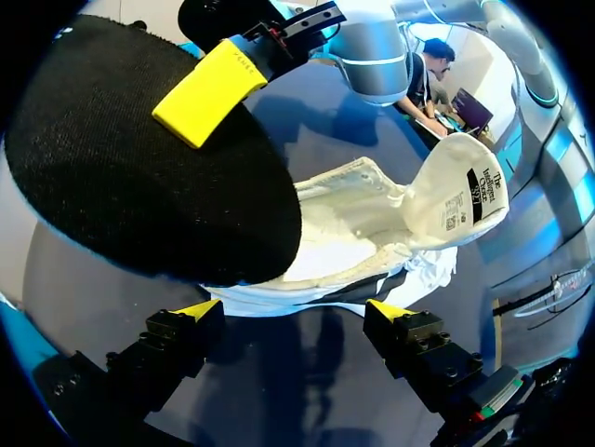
- Report the depth value at the tongue near [461, 191].
(1) 13.1 cm
(2) 9.0 cm
- 2
- Which is nearer in depth, the point at [394, 132] or the point at [430, 115]?
(1) the point at [430, 115]
(2) the point at [394, 132]
- 2
- The point at [321, 129] — depth?
(1) 33.3 cm
(2) 20.2 cm
- 1
- Tell which is farther away: the point at [359, 232] or the point at [308, 71].
(1) the point at [308, 71]
(2) the point at [359, 232]
- 1
- From the tongue near [461, 191], how far is the point at [430, 115]?
(1) 98.3 cm
(2) 152.4 cm
(3) 63.5 cm
(4) 236.1 cm
- 2
- What distance is the point at [245, 193] from the camera at?
(1) 6.7 cm
(2) 10.6 cm
- 1
- How far does the camera sit from the point at [263, 366]?
(1) 14.5 cm
(2) 28.4 cm
- 1
